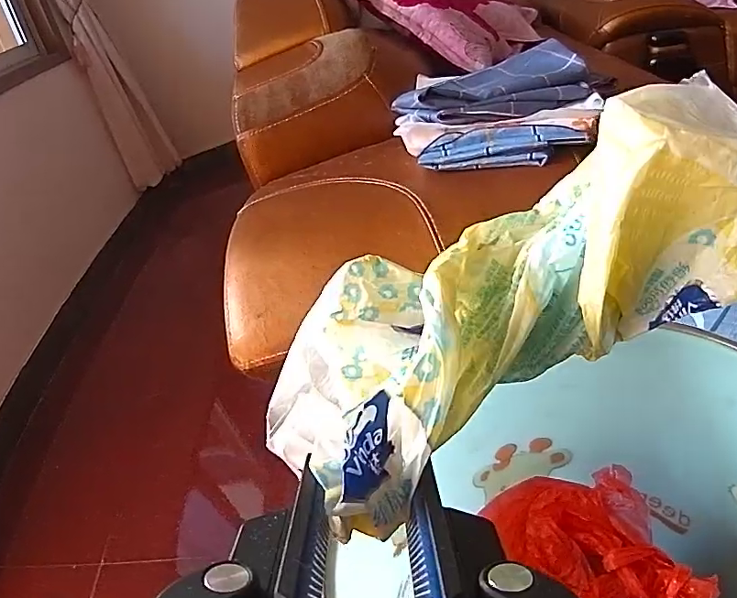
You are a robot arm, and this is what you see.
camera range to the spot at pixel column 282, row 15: 1.297 meters
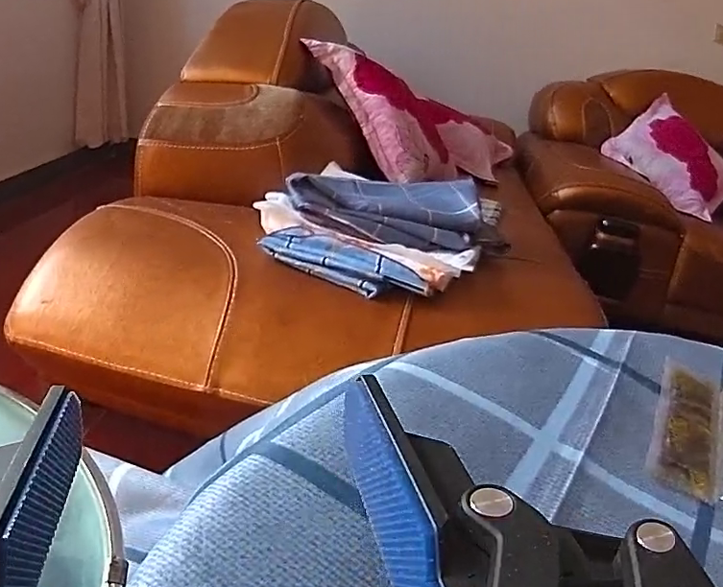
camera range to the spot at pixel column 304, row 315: 0.868 meters
